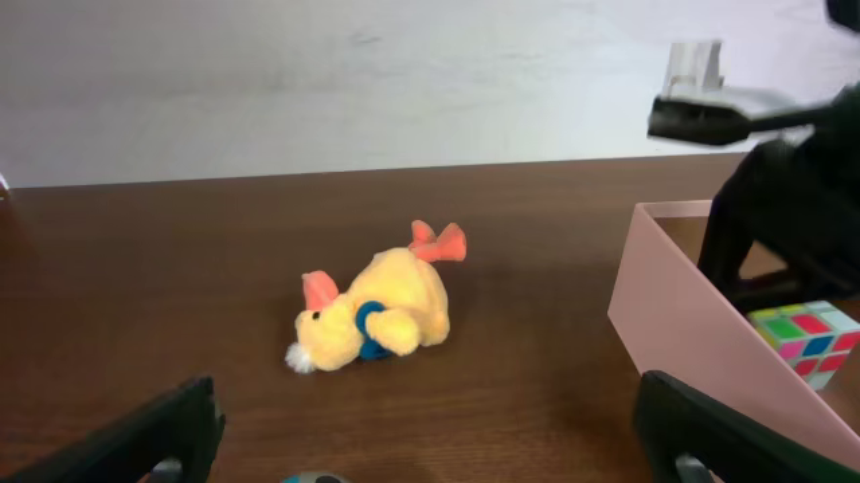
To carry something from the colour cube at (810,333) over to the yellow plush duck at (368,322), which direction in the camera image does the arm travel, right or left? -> left
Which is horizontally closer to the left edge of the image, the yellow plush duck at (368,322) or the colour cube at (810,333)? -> the yellow plush duck
